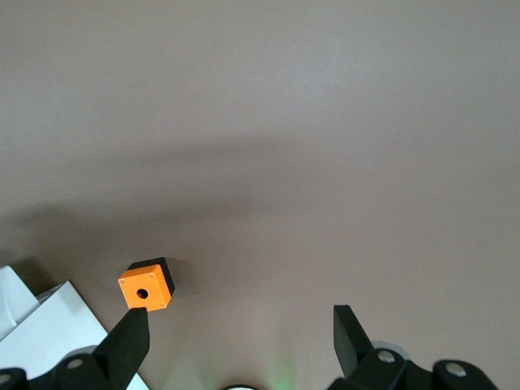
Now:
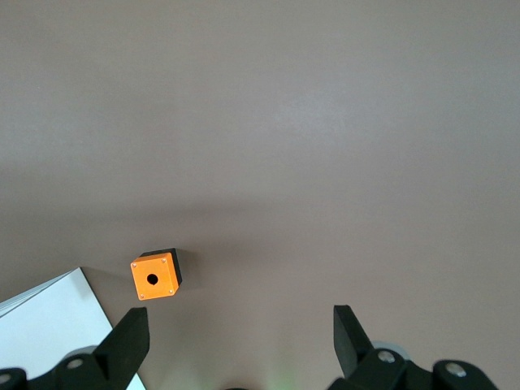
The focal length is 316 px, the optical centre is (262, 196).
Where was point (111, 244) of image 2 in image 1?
[98, 256]
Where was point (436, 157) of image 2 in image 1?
[445, 149]
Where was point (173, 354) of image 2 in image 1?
[173, 358]
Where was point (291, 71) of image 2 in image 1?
[278, 59]
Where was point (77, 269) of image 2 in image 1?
[66, 282]
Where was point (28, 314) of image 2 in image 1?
[13, 346]
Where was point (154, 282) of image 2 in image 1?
[145, 296]
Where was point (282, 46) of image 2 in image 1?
[267, 30]
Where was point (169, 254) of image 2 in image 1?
[158, 266]
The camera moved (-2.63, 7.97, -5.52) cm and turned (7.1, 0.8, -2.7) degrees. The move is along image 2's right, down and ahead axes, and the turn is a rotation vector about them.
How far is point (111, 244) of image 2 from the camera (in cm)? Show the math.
Match in image 1: (98, 256)
Lens distortion: small
Without the rotation = (98, 256) rotated by (-7.1, -0.8, 2.7) degrees = (84, 290)
Parallax in y = 290 - 244 = 46 px
Pixels from centre = 290 - 196 = 94 px
Depth = (focal length * move down - pixels from centre * move ahead) / parallax = (316 * 7.97 - 94 * (-5.52)) / 46 = (2518.52 - (-518.88)) / 46 = 3037.4 / 46 = 66.0 cm
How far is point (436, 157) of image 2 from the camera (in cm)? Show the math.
Match in image 1: (445, 149)
Lens distortion: small
Without the rotation = (445, 149) rotated by (-7.1, -0.8, 2.7) degrees = (439, 197)
Parallax in y = 197 - 157 = 40 px
Pixels from centre = 197 - 196 = 1 px
Depth = (focal length * move down - pixels from centre * move ahead) / parallax = (316 * 7.97 - 1 * (-5.52)) / 40 = (2518.52 - (-5.52)) / 40 = 2524.04 / 40 = 63.1 cm
